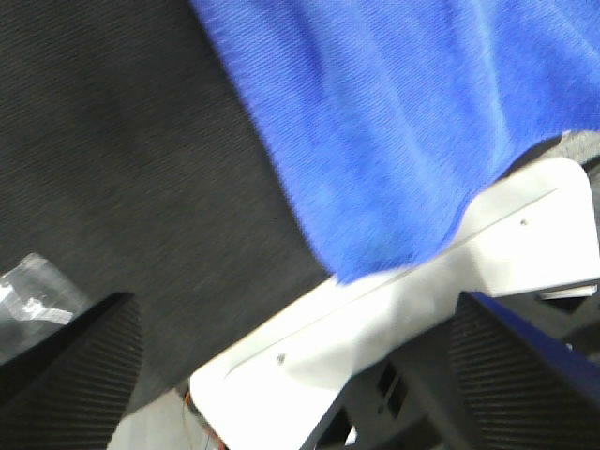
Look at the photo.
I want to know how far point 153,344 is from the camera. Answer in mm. 208 millimeters
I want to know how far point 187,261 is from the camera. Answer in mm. 198 millimeters
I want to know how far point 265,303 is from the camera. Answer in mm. 217 millimeters
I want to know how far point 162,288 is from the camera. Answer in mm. 200 millimeters
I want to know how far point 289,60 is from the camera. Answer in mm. 176 millimeters
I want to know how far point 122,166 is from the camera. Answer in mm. 176 millimeters
